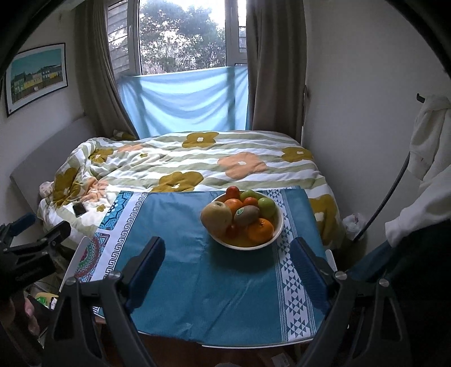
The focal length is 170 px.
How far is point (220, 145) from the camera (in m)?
1.22
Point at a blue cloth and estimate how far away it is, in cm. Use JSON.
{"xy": [204, 100], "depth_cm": 149.7}
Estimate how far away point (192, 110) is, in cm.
154.8
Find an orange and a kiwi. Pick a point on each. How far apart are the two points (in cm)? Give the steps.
Orange: pixel (260, 231), depth ~ 37.1 cm
Kiwi: pixel (248, 214), depth ~ 38.6 cm
Offset across the image ~ 4.5 cm
Depth offset = 38.6 - 37.1 = 1.5 cm
Distance = sqrt(offset across the image**2 + depth offset**2) = sqrt(4.5**2 + 1.5**2) = 4.7 cm
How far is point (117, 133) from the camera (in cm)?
154.0
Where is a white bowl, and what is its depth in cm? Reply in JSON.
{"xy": [278, 223], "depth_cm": 42.6}
